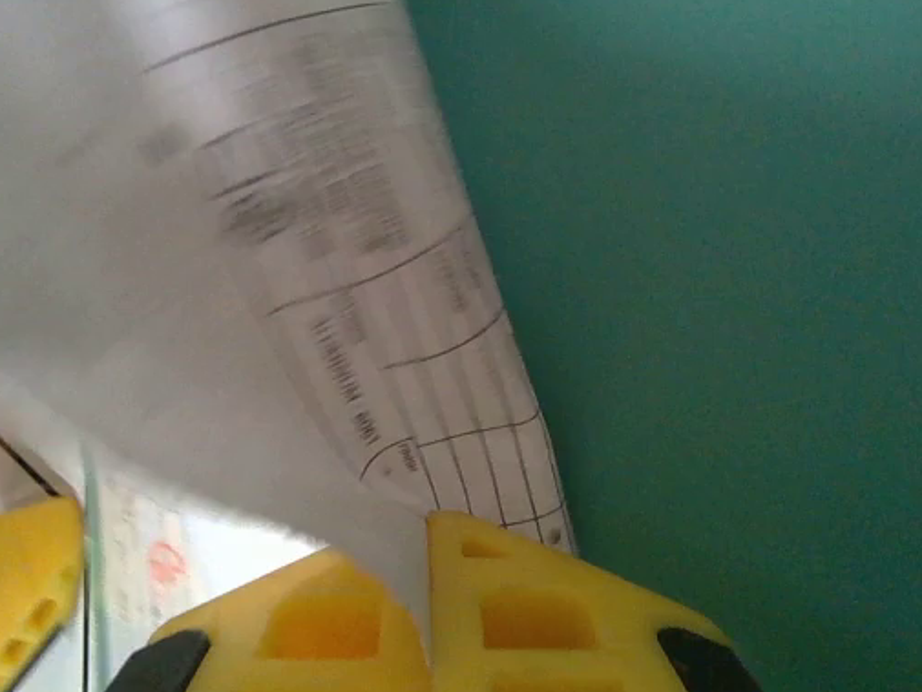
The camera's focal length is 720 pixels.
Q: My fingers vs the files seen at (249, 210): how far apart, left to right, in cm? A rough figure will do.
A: left by 3
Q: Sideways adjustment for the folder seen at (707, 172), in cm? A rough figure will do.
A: right by 3
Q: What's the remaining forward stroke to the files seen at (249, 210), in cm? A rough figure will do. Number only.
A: 6
